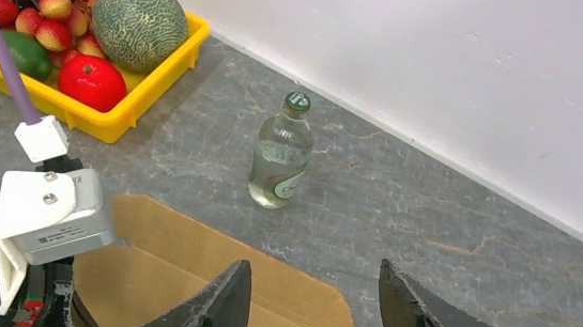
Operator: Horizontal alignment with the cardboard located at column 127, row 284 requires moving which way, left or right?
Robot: left
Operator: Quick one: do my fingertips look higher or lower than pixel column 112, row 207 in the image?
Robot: lower
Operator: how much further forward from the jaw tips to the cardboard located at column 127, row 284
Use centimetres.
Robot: approximately 10.9 cm
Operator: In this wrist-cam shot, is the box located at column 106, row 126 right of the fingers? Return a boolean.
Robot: false
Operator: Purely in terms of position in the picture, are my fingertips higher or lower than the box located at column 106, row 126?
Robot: lower
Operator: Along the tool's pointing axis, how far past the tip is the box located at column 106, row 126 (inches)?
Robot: approximately 12.5 in
